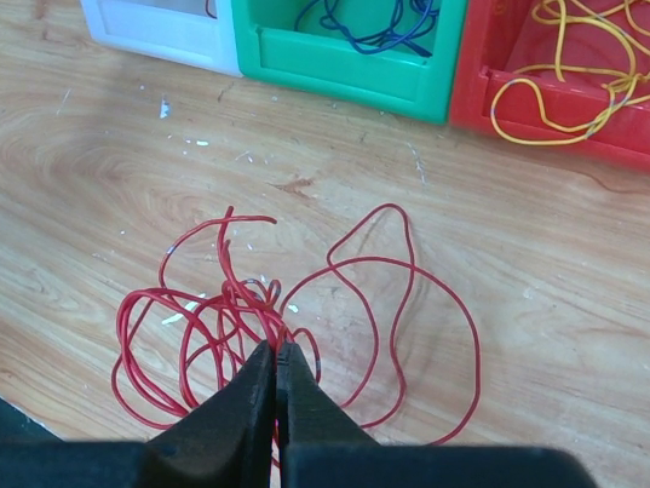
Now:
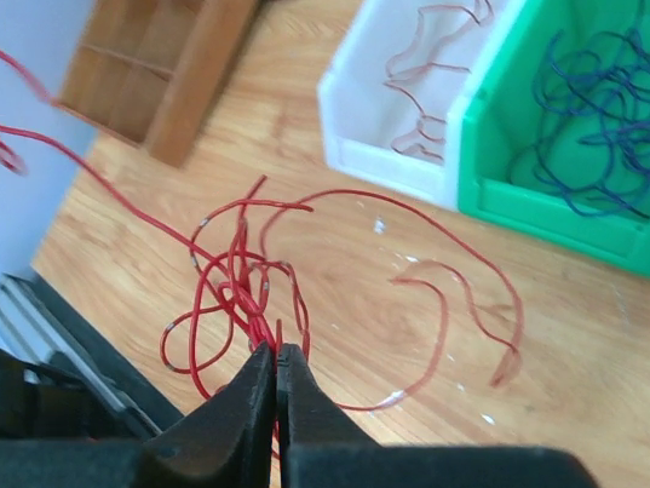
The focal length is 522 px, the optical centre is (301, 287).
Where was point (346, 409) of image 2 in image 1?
[142, 325]
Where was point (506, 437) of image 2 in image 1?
[313, 325]
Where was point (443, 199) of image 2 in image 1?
[223, 60]
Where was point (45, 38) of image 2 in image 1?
out of view
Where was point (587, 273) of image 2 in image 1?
[384, 134]
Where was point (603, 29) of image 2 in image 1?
out of view
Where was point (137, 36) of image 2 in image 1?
out of view
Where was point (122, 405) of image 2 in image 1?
out of view
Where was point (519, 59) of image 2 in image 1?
out of view
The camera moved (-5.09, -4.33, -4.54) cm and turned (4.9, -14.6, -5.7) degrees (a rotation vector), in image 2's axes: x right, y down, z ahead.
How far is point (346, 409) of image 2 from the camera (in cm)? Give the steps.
Match in image 1: (142, 325)
Lens distortion: small
With the camera's turn undone = (142, 325) rotated by (-4.9, 14.6, 5.7) degrees = (274, 359)
Parallax in x = 274 - 346 = -72 px
Pixels from centre = 274 - 301 = -27 px
Depth = (focal length × move right - pixels from centre × move ahead) / parallax = (522 × (-5.09) - (-27) × (-4.54)) / (-72) = (-2656.98 - 122.58) / (-72) = -2779.56 / (-72) = 38.6 cm
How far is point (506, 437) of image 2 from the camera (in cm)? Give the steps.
Match in image 1: (313, 325)
Lens distortion: small
With the camera's turn undone = (313, 325) rotated by (-4.9, 14.6, 5.7) degrees = (444, 381)
Parallax in x = 444 - 506 = -62 px
Pixels from centre = 444 - 301 = 143 px
Depth = (focal length × move right - pixels from centre × move ahead) / parallax = (522 × (-5.09) - 143 × (-4.54)) / (-62) = (-2656.98 - (-649.22)) / (-62) = -2007.76 / (-62) = 32.4 cm
